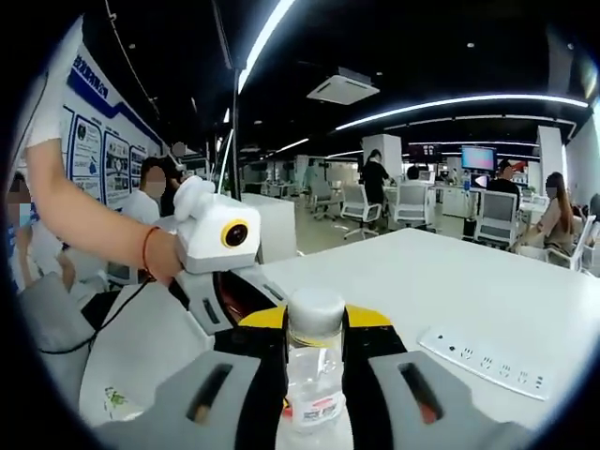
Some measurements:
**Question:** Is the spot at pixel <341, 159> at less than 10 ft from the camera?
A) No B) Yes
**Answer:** A

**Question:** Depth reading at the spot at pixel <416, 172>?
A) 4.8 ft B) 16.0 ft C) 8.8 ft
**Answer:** C

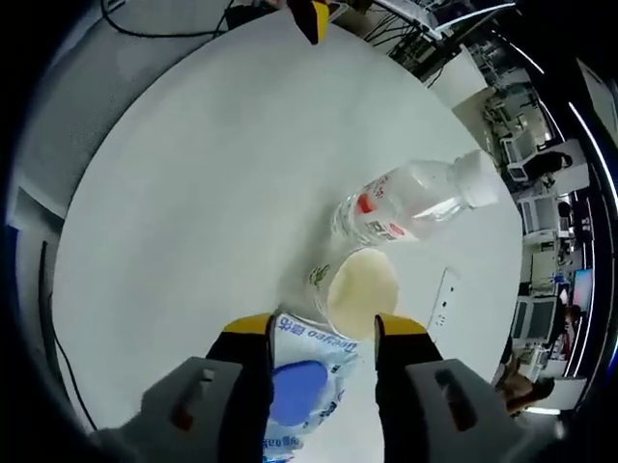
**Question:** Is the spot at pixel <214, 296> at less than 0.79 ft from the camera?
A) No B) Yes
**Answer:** B

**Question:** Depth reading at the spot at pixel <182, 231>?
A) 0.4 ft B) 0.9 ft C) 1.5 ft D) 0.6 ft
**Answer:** D

